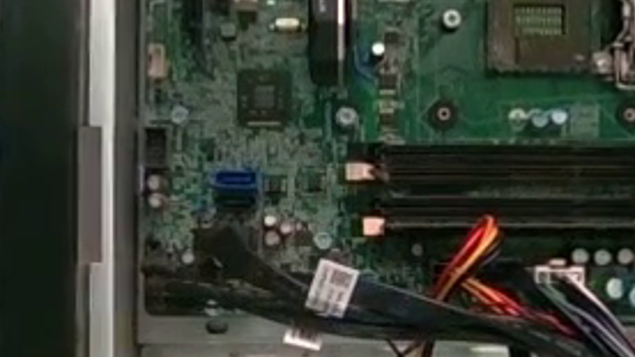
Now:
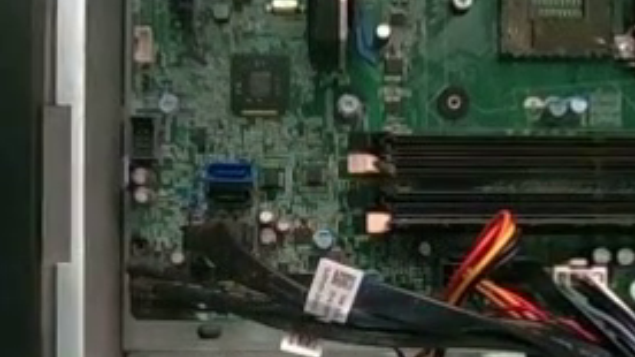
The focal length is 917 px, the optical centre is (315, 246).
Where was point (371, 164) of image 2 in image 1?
[367, 172]
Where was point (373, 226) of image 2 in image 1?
[369, 229]
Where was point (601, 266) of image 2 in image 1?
[579, 265]
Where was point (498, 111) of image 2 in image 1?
[484, 122]
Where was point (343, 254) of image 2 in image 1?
[342, 255]
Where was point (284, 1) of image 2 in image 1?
[286, 20]
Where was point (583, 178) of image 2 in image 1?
[563, 185]
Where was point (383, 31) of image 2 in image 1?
[378, 48]
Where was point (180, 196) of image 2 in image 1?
[190, 201]
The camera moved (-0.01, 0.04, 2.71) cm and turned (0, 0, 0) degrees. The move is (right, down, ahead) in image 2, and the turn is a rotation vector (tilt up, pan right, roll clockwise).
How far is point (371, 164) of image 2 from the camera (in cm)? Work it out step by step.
In image 1: (367, 172)
Lens distortion: small
Without the rotation = (367, 172) rotated by (0, 0, 0) degrees = (367, 172)
Parallax in y = 172 - 164 = 8 px, too small to triangulate
Depth ≈ 32.1 cm
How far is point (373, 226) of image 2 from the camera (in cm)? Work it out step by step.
In image 1: (369, 229)
Lens distortion: small
Without the rotation = (369, 229) rotated by (0, 0, 0) degrees = (369, 229)
Parallax in x = 369 - 373 = -4 px, too small to triangulate
Depth ≈ 31.5 cm
